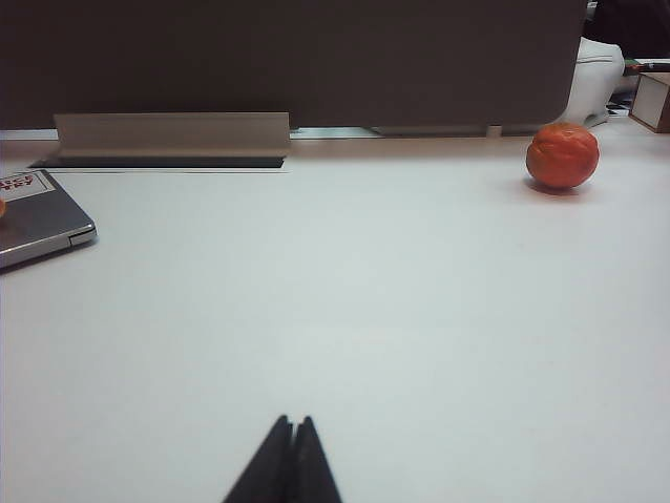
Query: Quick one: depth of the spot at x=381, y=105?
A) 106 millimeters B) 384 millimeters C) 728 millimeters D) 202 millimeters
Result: C)
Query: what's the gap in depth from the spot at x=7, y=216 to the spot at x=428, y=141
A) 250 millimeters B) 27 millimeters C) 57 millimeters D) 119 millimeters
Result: A)
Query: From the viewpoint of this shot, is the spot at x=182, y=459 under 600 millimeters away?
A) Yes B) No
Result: A)
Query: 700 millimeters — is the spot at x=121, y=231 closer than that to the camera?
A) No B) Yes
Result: B)
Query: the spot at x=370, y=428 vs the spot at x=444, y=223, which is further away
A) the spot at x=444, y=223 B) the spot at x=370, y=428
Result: A)
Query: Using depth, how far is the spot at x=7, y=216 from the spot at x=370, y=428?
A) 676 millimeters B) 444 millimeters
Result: B)
